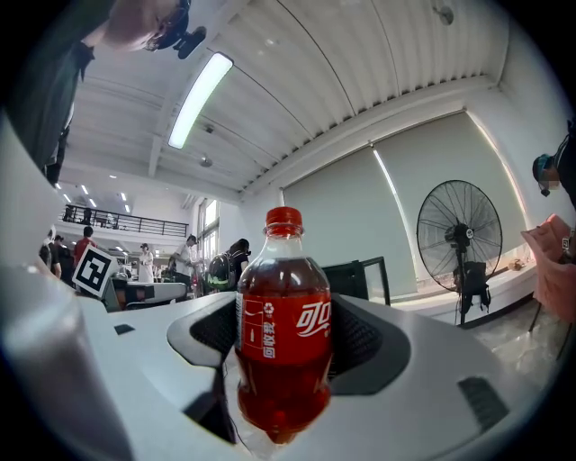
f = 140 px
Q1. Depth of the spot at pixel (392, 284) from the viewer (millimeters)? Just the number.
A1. 1375

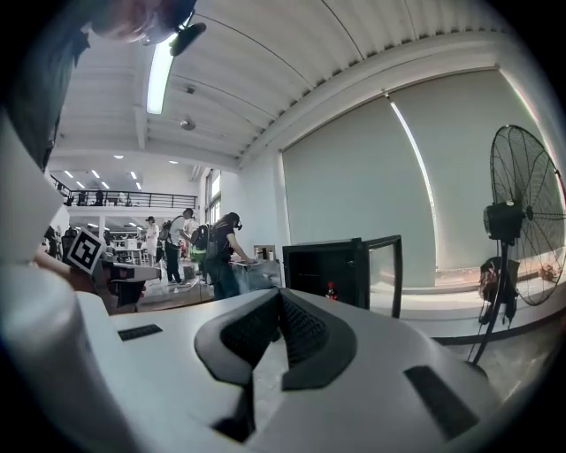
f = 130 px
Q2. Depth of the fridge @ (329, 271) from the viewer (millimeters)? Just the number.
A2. 610

